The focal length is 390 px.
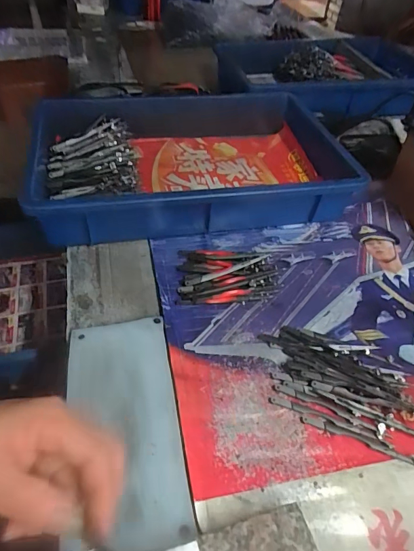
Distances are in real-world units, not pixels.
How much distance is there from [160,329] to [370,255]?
297 mm

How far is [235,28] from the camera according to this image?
1.120m

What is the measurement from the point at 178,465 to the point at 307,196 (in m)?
0.347

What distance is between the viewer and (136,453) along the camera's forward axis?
0.312 meters

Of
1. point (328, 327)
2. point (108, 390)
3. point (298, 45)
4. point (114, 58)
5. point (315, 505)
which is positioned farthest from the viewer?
point (114, 58)

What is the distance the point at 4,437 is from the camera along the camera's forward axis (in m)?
0.223

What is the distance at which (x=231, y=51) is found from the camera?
96.5 cm

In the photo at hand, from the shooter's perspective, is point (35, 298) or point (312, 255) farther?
point (35, 298)

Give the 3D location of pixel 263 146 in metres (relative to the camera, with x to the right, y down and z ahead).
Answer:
(0.101, -0.231, 0.691)

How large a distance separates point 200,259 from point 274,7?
1.237 m

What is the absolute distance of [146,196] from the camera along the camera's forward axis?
1.454 feet

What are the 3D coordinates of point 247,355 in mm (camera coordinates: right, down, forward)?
(41, 81, 394)

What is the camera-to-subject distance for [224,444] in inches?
13.00

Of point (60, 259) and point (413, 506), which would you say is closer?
point (413, 506)

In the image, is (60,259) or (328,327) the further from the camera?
(60,259)

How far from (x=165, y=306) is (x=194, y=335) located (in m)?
0.048

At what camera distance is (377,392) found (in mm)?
351

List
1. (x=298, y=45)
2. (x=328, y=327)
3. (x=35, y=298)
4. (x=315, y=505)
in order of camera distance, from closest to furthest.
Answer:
(x=315, y=505) < (x=328, y=327) < (x=35, y=298) < (x=298, y=45)

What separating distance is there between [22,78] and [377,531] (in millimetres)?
1472

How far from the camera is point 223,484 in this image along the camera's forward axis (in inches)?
12.14

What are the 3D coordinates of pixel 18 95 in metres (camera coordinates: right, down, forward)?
(-0.631, -0.604, 1.283)

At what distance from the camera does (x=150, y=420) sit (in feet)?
1.090

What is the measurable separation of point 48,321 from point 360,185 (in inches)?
19.79
